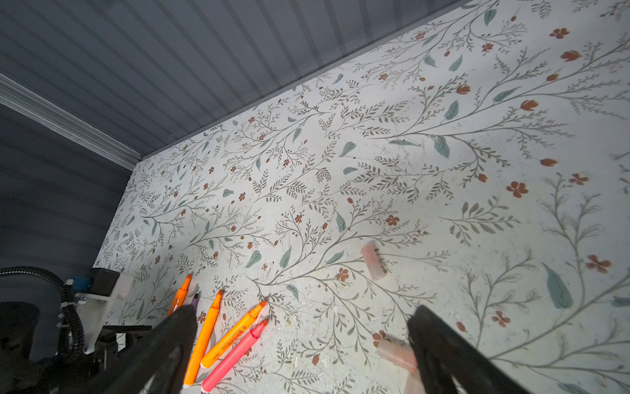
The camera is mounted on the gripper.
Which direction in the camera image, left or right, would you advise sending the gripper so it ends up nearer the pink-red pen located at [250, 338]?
Left.
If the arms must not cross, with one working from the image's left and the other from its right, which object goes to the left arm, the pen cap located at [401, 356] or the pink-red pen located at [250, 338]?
The pink-red pen.
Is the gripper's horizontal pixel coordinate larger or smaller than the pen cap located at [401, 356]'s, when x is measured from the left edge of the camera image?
Smaller.
